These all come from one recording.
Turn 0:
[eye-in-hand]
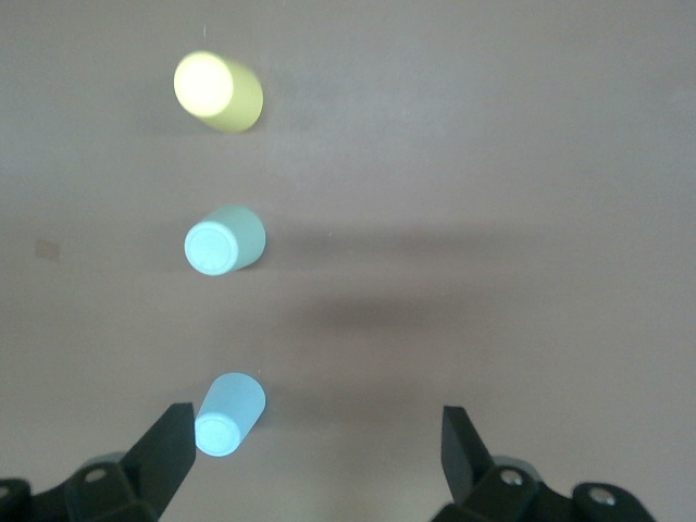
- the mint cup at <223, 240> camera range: 42 centimeters
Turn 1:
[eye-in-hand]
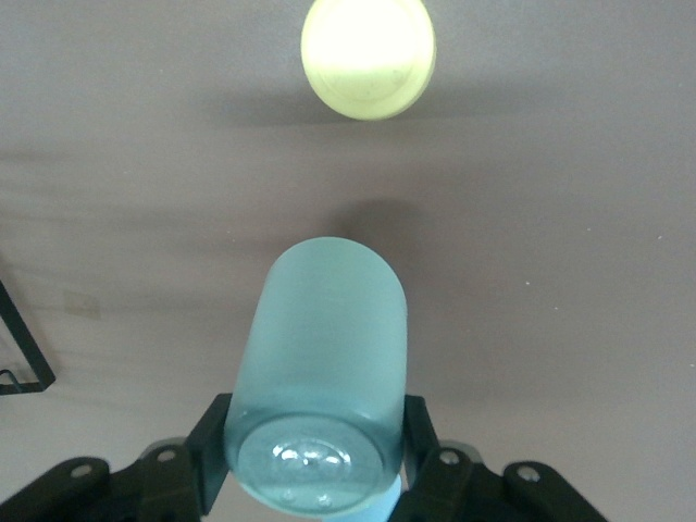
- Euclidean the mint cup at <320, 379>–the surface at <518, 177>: 21 centimeters
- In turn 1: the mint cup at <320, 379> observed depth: 13 centimeters
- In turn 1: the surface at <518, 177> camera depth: 28 centimeters
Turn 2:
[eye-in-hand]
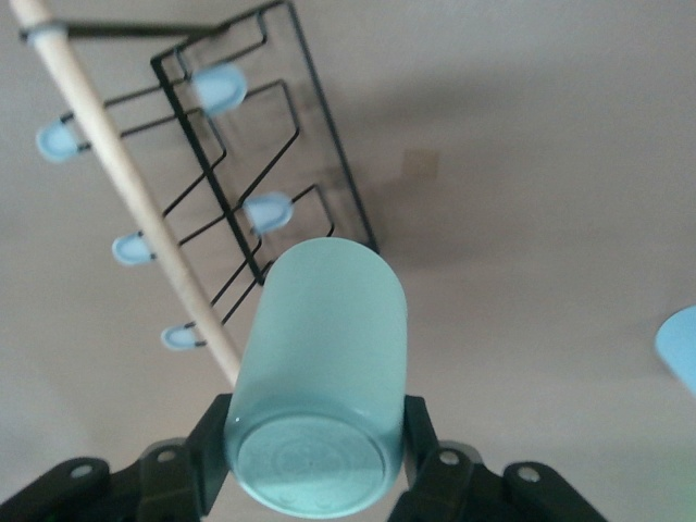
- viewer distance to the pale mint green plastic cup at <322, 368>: 13 centimeters
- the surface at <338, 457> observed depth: 13 centimeters
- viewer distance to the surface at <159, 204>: 43 centimeters
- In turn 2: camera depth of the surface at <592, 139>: 32 centimeters
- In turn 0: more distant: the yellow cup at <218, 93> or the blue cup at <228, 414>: the blue cup
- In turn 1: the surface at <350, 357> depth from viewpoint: 14 centimeters
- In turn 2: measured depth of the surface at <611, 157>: 32 centimeters
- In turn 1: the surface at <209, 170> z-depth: 29 centimeters
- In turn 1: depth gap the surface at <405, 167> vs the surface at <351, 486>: 15 centimeters
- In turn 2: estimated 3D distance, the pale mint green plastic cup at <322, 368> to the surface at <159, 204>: 36 centimeters
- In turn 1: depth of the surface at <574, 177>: 27 centimeters
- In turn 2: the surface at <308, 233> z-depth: 41 centimeters
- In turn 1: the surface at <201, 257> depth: 32 centimeters
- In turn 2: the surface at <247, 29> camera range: 33 centimeters
